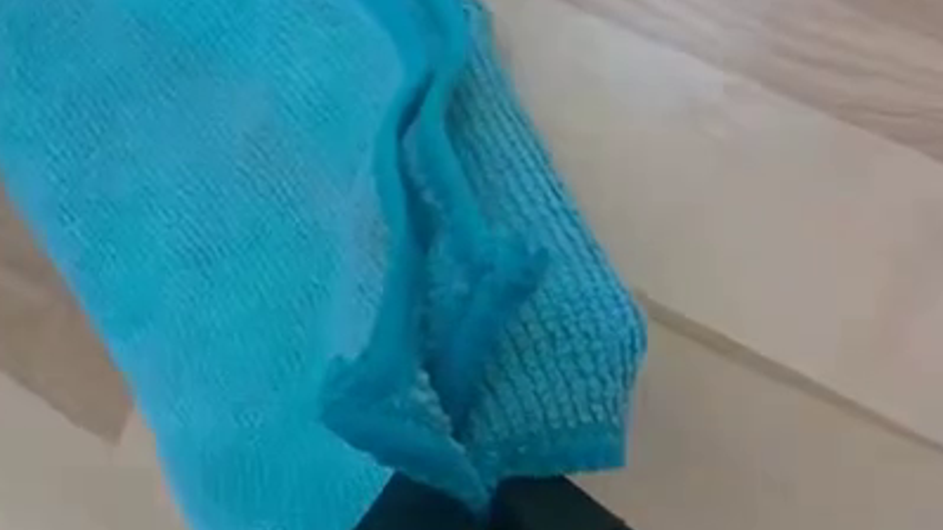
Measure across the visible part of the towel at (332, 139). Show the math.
True size ≈ 11.0 cm
Edge pixels: (71, 287), (491, 50)
Size in the image = √((491 - 71)² + (287 - 50)²) = 482 px
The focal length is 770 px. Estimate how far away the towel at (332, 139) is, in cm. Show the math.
Depth = focal length · true size / size in the image = 770 · 11.0 / 482 = 17.6 cm
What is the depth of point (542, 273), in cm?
12.3
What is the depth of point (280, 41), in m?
0.159
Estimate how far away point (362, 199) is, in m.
0.152
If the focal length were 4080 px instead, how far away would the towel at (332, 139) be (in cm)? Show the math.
Depth = focal length · true size / size in the image = 4080 · 11.0 / 482 = 93.1 cm
